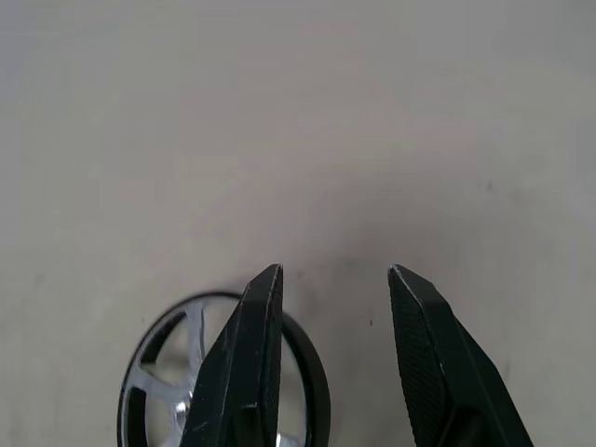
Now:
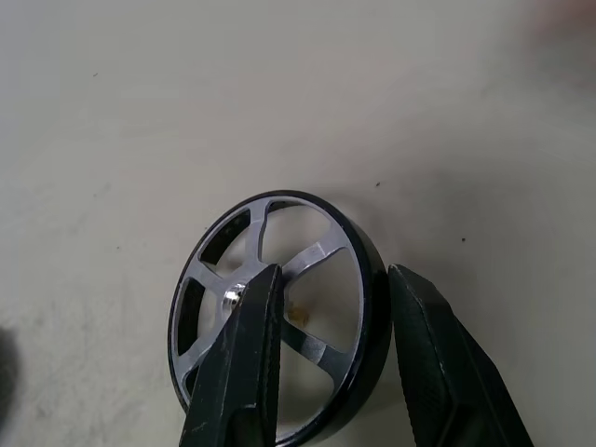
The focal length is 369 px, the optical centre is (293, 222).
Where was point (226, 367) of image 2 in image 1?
on the gripper
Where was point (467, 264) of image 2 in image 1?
hidden
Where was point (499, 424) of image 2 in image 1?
on the gripper
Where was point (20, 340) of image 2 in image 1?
out of view
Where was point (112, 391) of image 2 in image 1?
out of view
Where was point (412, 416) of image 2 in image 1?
on the gripper
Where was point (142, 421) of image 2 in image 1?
out of view
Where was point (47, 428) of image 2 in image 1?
out of view
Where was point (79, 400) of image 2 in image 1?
out of view
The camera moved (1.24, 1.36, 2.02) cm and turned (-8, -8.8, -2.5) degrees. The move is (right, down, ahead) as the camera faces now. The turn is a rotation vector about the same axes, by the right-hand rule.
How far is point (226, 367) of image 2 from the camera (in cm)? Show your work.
Same point in image 1: it moves with the camera, so can't triangulate
Depth by eye ≈ 6.5 cm
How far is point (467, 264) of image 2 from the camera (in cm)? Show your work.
Same point in image 1: hidden, so can't triangulate
Depth by eye ≈ 10.9 cm
